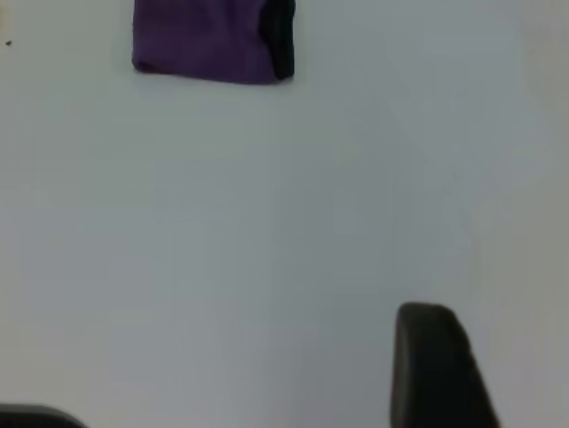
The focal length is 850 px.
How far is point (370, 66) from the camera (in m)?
0.593
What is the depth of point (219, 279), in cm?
51.1
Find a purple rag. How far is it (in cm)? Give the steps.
Pixel: (213, 6)
Edge pixels: (135, 7), (293, 13)
Span in pixels = √((293 − 135)² + (13 − 7)²) = 158 px
True span ≈ 11.3 cm
Depth = focal length × true span / span in pixels = 850 × 11.3 / 158 = 60.8 cm
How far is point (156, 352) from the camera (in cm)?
48.8
